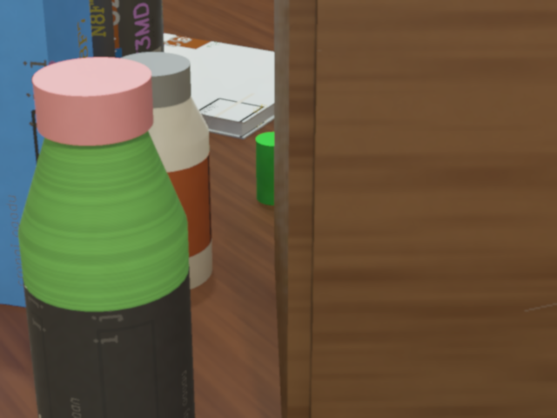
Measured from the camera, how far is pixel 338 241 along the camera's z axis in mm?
289

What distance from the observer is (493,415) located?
314 millimetres

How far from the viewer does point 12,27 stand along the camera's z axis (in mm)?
401

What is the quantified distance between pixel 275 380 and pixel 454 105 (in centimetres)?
16.7

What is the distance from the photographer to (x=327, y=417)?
0.313 meters

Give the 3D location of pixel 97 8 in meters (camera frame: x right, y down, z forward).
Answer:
(-0.084, -0.094, 0.526)

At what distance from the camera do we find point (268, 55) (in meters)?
0.717

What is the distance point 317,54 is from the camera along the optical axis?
0.267 m

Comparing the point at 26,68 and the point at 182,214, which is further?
the point at 26,68

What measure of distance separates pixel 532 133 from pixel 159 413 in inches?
4.97

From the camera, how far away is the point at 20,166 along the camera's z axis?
16.75 inches

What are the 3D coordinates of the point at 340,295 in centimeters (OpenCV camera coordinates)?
(1.6, 2.3, 29.6)

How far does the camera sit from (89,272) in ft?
0.940

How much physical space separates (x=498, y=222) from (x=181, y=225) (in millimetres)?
83

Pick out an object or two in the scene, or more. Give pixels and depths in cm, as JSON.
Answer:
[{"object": "bottle", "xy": [104, 252], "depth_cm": 28.6}]

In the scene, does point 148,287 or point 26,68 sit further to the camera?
point 26,68

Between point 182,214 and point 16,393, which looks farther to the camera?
point 16,393

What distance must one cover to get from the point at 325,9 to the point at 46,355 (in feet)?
0.396
